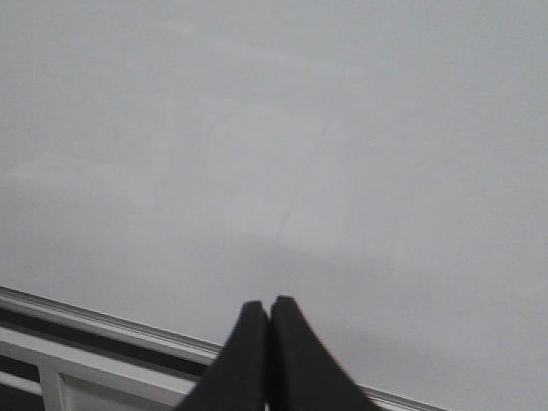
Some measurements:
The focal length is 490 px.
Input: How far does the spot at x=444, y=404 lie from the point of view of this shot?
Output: 0.328 meters.
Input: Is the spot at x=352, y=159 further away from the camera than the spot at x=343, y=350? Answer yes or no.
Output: No.
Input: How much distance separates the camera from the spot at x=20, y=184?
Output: 0.346 meters.
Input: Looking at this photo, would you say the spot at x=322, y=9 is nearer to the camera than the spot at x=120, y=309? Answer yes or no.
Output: Yes.
